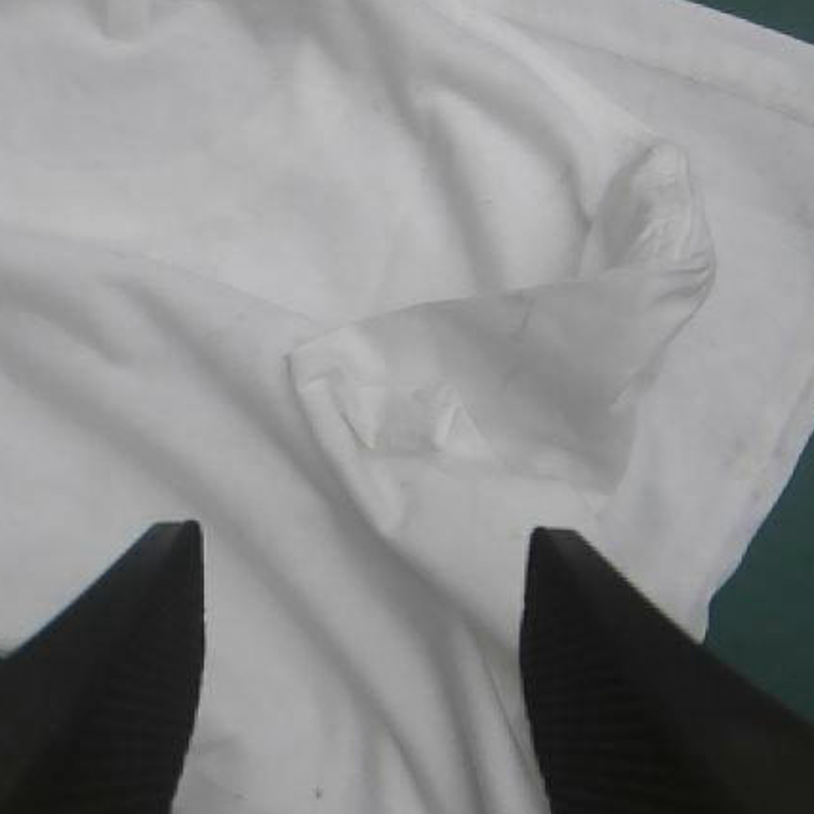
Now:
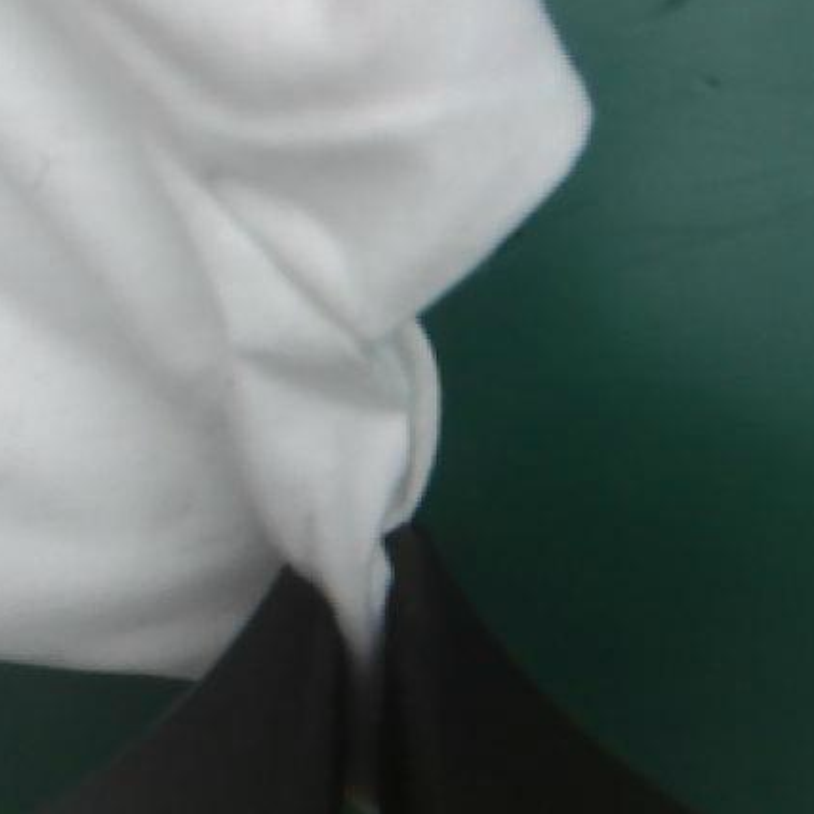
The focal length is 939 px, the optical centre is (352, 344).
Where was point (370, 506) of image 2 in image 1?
out of view
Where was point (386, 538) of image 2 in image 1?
on the gripper
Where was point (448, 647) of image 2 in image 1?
on the gripper
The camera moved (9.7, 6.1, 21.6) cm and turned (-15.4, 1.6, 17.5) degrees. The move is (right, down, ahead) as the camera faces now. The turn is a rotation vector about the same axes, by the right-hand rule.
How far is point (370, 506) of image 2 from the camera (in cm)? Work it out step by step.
In image 1: out of view, so can't triangulate
Depth by eye: about 10.8 cm
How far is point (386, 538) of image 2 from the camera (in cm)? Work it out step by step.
In image 1: it moves with the camera, so can't triangulate
Depth by eye: about 11.1 cm
